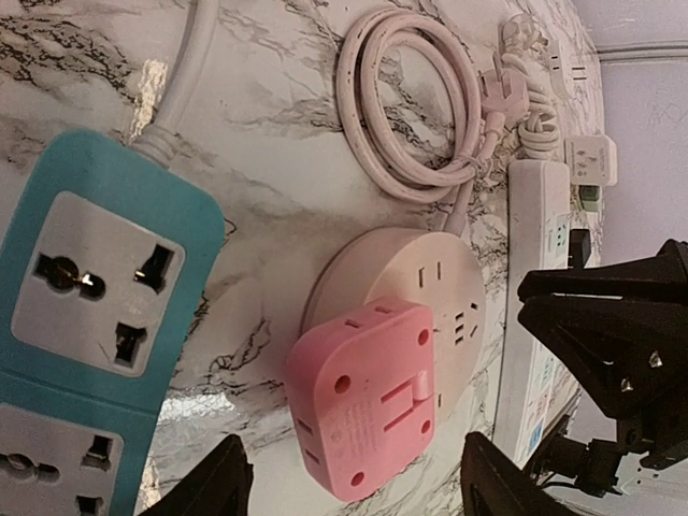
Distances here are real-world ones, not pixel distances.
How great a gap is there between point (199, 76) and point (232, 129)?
0.022m

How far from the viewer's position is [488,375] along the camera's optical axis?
0.879 feet

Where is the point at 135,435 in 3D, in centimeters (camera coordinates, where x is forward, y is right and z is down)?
(7.3, -5.4, 4.3)

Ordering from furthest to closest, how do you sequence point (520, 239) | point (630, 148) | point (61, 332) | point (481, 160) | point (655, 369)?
point (630, 148), point (520, 239), point (481, 160), point (655, 369), point (61, 332)

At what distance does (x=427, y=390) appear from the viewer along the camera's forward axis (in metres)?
0.128

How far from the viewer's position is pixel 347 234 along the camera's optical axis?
0.501 feet

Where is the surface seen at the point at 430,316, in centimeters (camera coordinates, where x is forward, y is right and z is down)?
(12.1, 2.7, 1.7)

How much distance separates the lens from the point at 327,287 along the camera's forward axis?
0.140 metres

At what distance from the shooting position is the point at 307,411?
0.095 meters

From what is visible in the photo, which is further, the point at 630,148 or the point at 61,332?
the point at 630,148

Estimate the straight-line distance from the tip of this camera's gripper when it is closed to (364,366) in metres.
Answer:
0.026

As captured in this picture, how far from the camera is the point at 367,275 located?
0.129 m

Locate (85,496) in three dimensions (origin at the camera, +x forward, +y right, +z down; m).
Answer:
(0.062, -0.068, 0.059)

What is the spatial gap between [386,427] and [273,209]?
0.085 m

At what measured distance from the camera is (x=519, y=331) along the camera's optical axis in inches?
10.49

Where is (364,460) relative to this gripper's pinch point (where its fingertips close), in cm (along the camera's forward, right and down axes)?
(1.6, 0.4, 1.2)

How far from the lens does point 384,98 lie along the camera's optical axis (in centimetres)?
15.7

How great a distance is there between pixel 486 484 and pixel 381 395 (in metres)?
0.045

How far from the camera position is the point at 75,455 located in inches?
2.43

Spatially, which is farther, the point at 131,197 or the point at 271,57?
the point at 271,57

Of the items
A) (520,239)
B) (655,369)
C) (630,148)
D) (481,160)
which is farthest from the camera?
(630,148)

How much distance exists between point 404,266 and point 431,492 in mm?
209

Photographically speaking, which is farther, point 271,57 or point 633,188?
point 633,188

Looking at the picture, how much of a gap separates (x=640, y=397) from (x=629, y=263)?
5.9 cm

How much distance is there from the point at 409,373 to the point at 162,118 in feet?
0.360

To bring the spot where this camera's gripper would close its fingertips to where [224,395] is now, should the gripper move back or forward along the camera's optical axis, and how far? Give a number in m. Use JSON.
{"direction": "forward", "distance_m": 0.029}

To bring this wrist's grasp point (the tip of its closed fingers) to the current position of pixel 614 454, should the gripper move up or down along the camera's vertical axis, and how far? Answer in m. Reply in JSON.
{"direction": "down", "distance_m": 0.225}
